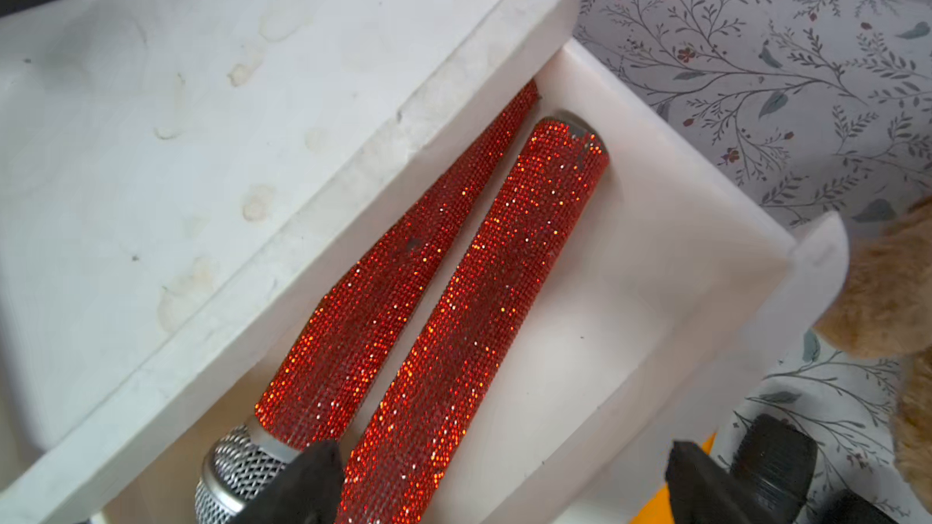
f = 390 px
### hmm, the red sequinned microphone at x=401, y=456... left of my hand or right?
left

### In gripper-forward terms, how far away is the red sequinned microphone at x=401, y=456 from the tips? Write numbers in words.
thirty-four millimetres

